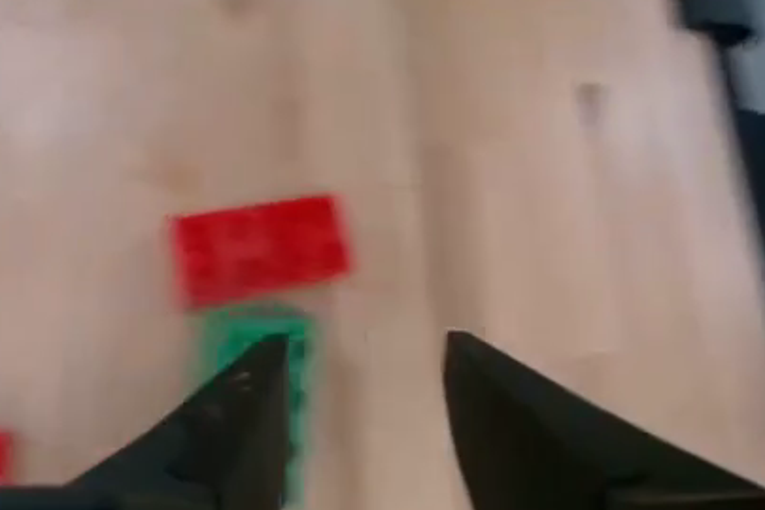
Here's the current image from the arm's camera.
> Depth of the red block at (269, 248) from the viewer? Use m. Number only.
0.216
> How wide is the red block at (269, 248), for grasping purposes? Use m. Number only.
0.030
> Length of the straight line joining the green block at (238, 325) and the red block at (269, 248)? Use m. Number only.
0.033
